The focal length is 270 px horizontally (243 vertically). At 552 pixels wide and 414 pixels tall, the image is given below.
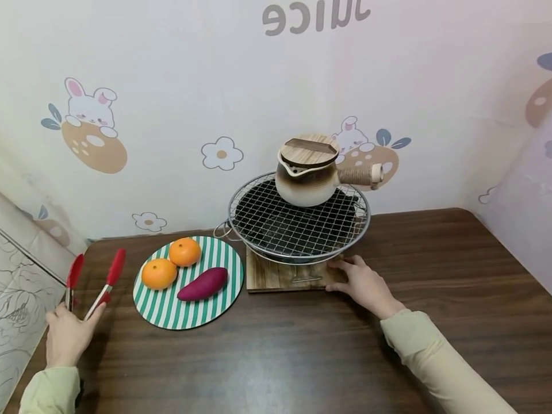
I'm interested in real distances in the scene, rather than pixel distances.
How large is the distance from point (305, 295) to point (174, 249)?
1.020 ft

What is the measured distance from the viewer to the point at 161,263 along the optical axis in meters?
0.564

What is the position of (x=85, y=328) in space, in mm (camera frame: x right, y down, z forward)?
(-338, 240, 440)

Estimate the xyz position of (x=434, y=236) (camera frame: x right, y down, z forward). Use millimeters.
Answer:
(357, 74, 661)

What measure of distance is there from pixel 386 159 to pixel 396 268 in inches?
10.10

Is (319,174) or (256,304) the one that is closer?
(319,174)

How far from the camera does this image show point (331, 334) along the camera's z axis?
0.502 metres

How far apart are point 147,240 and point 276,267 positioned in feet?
1.132

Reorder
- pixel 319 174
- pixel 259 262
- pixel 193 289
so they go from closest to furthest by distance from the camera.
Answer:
pixel 319 174 < pixel 193 289 < pixel 259 262

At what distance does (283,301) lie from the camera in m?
0.558

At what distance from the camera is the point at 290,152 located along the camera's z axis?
1.538ft

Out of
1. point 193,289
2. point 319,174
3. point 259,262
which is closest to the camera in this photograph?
point 319,174

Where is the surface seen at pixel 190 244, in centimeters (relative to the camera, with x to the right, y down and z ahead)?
(-20.1, 9.8, 60.9)

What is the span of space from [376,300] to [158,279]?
0.428 metres

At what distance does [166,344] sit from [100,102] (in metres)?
0.498

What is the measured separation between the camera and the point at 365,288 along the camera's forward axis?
46.6 centimetres

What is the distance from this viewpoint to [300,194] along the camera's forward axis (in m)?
0.484

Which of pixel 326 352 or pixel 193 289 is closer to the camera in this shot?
pixel 326 352

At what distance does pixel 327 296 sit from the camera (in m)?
0.564

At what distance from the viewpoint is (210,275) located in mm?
554

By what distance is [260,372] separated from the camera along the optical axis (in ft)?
1.503

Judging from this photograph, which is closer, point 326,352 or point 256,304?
point 326,352

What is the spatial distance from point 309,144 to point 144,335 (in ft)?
1.667
